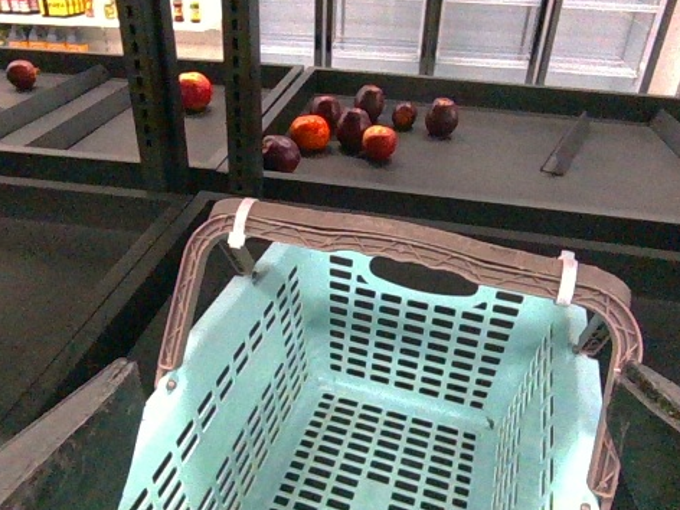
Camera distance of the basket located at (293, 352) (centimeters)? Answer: 59
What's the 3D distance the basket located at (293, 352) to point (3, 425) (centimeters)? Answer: 28
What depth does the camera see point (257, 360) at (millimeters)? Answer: 506
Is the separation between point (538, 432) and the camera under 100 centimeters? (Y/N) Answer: Y
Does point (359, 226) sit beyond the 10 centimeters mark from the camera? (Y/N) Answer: Y
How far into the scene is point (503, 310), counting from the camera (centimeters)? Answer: 57
